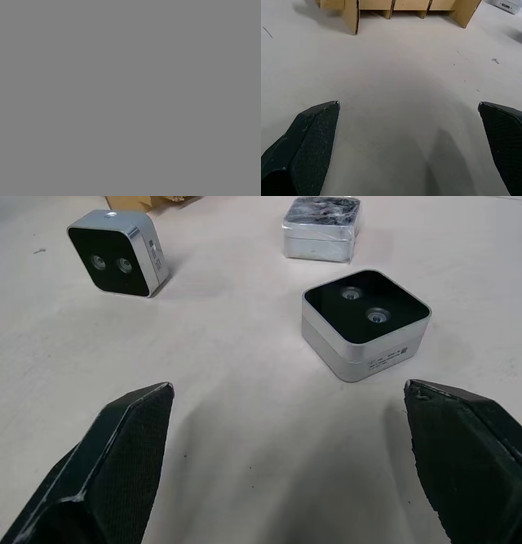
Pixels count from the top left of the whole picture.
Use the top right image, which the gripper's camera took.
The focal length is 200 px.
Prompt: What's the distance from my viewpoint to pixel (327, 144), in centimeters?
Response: approximately 8.4 cm

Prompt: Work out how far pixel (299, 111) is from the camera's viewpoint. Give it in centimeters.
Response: approximately 10.0 cm

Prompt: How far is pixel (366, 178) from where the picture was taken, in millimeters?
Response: approximately 86 mm

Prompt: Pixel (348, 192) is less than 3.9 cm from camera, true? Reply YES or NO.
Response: NO

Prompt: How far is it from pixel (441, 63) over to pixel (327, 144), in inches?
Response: approximately 4.5 in

